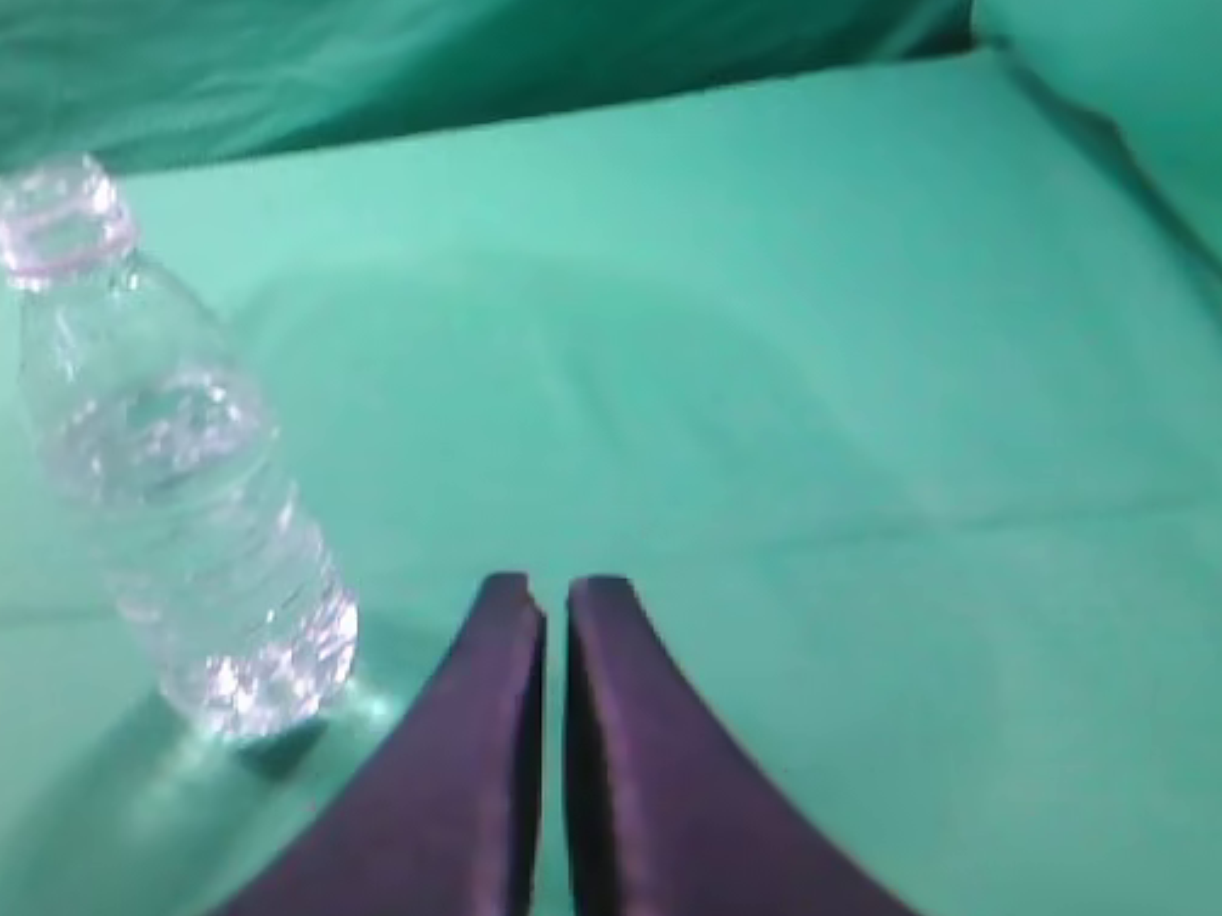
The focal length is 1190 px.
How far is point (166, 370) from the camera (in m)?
0.288
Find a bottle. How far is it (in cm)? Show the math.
Pixel: (151, 428)
Opposite edges: (62, 497), (261, 390)
Apparent size = sqrt((261 - 62)**2 + (497 - 390)**2) = 226 px
Physical size ~ 5.5 cm
Depth = focal length * physical size / apparent size = 1190 * 5.5 / 226 = 29.0 cm
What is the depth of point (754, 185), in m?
0.572
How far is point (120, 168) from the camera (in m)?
0.746
